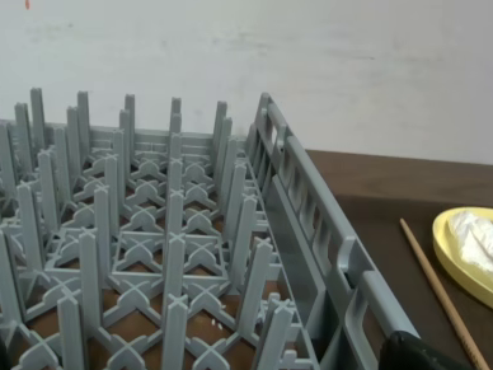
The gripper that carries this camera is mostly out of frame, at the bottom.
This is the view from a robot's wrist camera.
The side of the gripper that the yellow plate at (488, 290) is on is the right.
Looking down the gripper's axis, the fingertips are behind the yellow plate by 0.210 meters.
